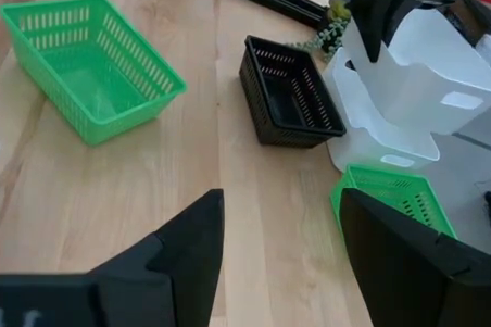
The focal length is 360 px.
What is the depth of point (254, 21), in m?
0.613
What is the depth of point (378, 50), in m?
0.418
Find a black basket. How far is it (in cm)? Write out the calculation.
Location: (274, 64)
Endpoints: (265, 40), (307, 147)
Size in the image = sqrt((307 - 265)**2 + (147 - 40)**2) = 115 px
Physical size ~ 15.8 cm
Distance from the camera = focal length * physical size / size in the image = 360 * 15.8 / 115 = 49.5 cm
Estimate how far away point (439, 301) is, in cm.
6.0
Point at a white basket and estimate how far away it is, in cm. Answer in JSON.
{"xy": [433, 84], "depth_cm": 37.3}
